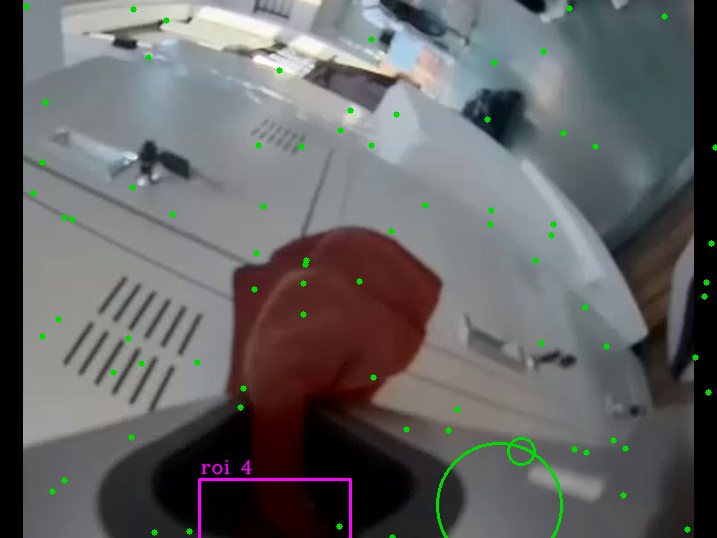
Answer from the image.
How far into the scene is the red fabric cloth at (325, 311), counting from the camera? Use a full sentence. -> The z-distance from the camera to the red fabric cloth at (325, 311) is 4.2 inches.
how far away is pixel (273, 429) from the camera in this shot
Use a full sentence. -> The picture puts pixel (273, 429) at a depth of 3.4 inches.
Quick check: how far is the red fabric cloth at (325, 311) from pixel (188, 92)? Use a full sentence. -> Going straight from the red fabric cloth at (325, 311) to pixel (188, 92) covers 15.0 inches.
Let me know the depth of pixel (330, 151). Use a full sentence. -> The range from the camera to pixel (330, 151) is 13.6 inches.
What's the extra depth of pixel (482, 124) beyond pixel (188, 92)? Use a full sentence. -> In this image, pixel (482, 124) is behind pixel (188, 92) by roughly 62.0 inches.
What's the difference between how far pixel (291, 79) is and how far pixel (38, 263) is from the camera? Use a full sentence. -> The offset in depth of pixel (291, 79) relative to pixel (38, 263) is 22.4 inches.
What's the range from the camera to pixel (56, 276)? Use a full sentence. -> From where the picture was taken, pixel (56, 276) is about 3.8 inches away.
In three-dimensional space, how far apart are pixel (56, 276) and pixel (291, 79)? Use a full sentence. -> As the crow flies, pixel (56, 276) to pixel (291, 79) is 31.0 inches.
